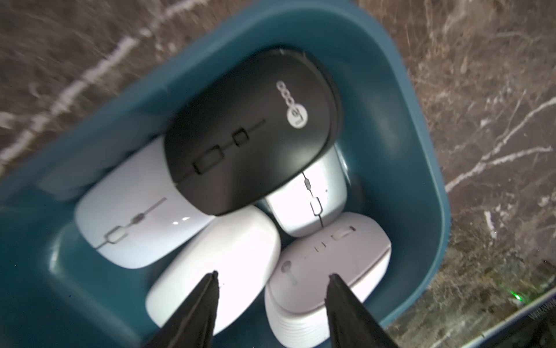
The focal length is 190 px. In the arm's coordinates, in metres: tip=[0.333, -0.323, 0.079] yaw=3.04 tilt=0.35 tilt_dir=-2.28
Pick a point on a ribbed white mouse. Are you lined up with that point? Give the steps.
Ribbed white mouse: at (346, 250)
Spot straight below the gripper: (261, 244)
Offset right in the image ≈ 0.053 m
Offset up in the image ≈ -0.002 m
Image right, in the arm's axes = (cos(yaw), sin(yaw)) = (cos(3.04), sin(3.04)) = (-0.995, 0.101)
Image up, in the arm's axes = (-sin(yaw), cos(yaw)) = (-0.101, -0.995)
Move = offset right * image right + offset up * image up = 0.053 * (-0.995, 0.101) + (-0.002) * (-0.101, -0.995) = (-0.053, 0.007) m
New position = tip + move = (0.333, -0.323) + (-0.053, 0.007) = (0.280, -0.316) m
Length of the move = sqrt((-0.053)^2 + 0.007^2) = 0.053 m
Lined up (within 0.02 m)? 0.053 >= 0.02, so no
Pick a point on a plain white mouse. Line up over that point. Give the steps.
Plain white mouse: at (228, 256)
Spot straight below the gripper: (261, 244)
Offset right in the image ≈ -0.022 m
Offset up in the image ≈ -0.004 m
Image right, in the arm's axes = (cos(yaw), sin(yaw)) = (cos(3.04), sin(3.04)) = (-0.995, 0.101)
Image up, in the arm's axes = (-sin(yaw), cos(yaw)) = (-0.101, -0.995)
Move = offset right * image right + offset up * image up = -0.022 * (-0.995, 0.101) + (-0.004) * (-0.101, -0.995) = (0.022, 0.002) m
New position = tip + move = (0.333, -0.323) + (0.022, 0.002) = (0.355, -0.321) m
Length of the move = sqrt(0.022^2 + 0.002^2) = 0.022 m
Lined up before moving (within 0.02 m)? 0.022 >= 0.02, so no
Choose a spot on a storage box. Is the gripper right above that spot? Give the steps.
Storage box: at (390, 127)
Spot straight below the gripper: (261, 244)
Offset right in the image ≈ 0.064 m
Offset up in the image ≈ 0.071 m
Image right, in the arm's axes = (cos(yaw), sin(yaw)) = (cos(3.04), sin(3.04)) = (-0.995, 0.101)
Image up, in the arm's axes = (-sin(yaw), cos(yaw)) = (-0.101, -0.995)
Move = offset right * image right + offset up * image up = 0.064 * (-0.995, 0.101) + 0.071 * (-0.101, -0.995) = (-0.071, -0.064) m
New position = tip + move = (0.333, -0.323) + (-0.071, -0.064) = (0.262, -0.387) m
Length of the move = sqrt((-0.071)^2 + (-0.064)^2) = 0.096 m
Lined up (within 0.02 m)? 0.096 >= 0.02, so no
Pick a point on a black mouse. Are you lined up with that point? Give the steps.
Black mouse: at (252, 136)
Spot straight below the gripper: (261, 244)
Offset right in the image ≈ -0.008 m
Offset up in the image ≈ 0.067 m
Image right, in the arm's axes = (cos(yaw), sin(yaw)) = (cos(3.04), sin(3.04)) = (-0.995, 0.101)
Image up, in the arm's axes = (-sin(yaw), cos(yaw)) = (-0.101, -0.995)
Move = offset right * image right + offset up * image up = -0.008 * (-0.995, 0.101) + 0.067 * (-0.101, -0.995) = (0.001, -0.067) m
New position = tip + move = (0.333, -0.323) + (0.001, -0.067) = (0.334, -0.390) m
Length of the move = sqrt(0.001^2 + (-0.067)^2) = 0.067 m
Lined up (within 0.02 m)? 0.067 >= 0.02, so no
